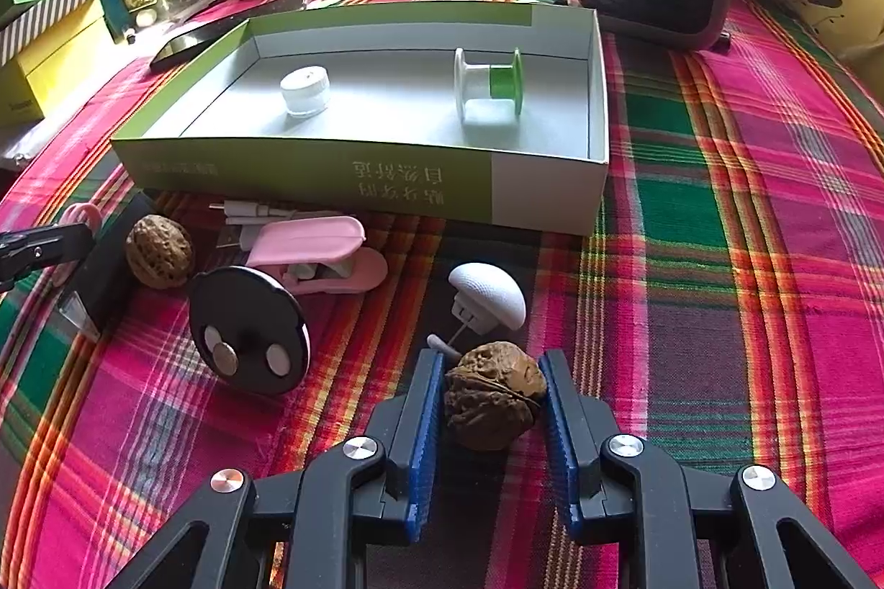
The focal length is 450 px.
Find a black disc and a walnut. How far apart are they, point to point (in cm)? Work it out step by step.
Black disc: pixel (243, 315), depth ≈ 11.7 cm
Walnut: pixel (495, 390), depth ≈ 10.2 cm
Gap across the image ≈ 7.6 cm
Depth gap = 11.7 - 10.2 = 1.5 cm
Straight-line distance = sqrt(gap across the image^2 + depth gap^2) = sqrt(7.6^2 + 1.5^2) = 7.7 cm
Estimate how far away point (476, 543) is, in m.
0.099
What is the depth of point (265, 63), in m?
0.273
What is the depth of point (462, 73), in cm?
18.5
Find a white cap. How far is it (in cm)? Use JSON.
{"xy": [303, 88], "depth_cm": 20.8}
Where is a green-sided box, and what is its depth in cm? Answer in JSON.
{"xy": [391, 143], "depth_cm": 14.5}
